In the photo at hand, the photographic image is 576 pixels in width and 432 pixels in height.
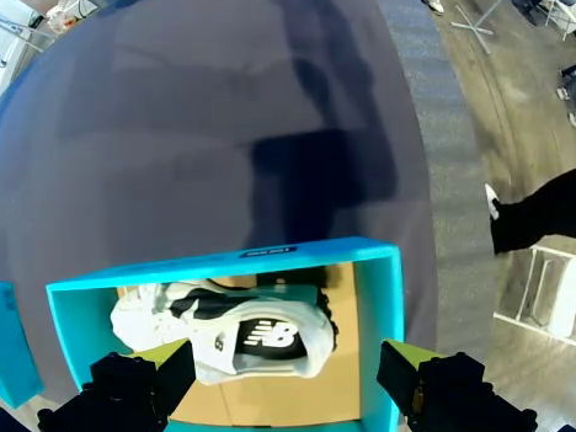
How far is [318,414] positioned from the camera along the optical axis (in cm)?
31.0

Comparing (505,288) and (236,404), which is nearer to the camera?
(236,404)

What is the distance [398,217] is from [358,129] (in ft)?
0.42

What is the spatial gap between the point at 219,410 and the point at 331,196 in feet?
1.20

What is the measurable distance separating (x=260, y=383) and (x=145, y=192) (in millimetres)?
322

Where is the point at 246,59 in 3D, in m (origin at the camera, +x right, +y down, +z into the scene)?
(-0.061, -0.239, 0.341)

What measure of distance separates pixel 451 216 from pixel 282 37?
14.55 inches

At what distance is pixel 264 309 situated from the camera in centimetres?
23.5

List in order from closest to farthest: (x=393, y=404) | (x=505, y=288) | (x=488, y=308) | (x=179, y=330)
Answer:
1. (x=393, y=404)
2. (x=179, y=330)
3. (x=488, y=308)
4. (x=505, y=288)

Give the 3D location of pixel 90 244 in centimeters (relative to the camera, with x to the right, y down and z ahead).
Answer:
(-32.5, 3.6, 33.7)

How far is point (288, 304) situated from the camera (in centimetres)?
24.1

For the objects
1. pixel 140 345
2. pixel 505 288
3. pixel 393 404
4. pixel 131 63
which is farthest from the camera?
pixel 505 288

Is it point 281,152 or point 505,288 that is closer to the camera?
point 281,152

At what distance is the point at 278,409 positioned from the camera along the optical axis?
1.025 feet

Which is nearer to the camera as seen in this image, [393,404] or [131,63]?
[393,404]

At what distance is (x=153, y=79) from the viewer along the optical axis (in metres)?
0.34

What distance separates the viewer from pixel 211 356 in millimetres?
215

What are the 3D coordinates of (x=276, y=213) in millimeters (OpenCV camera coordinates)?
(-15, -3, 329)

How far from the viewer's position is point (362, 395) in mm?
299

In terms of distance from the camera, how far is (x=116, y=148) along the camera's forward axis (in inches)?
13.45

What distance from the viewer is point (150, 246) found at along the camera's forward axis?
333 millimetres

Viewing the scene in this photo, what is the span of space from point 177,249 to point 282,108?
0.24 metres

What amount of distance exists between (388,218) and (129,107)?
430 millimetres
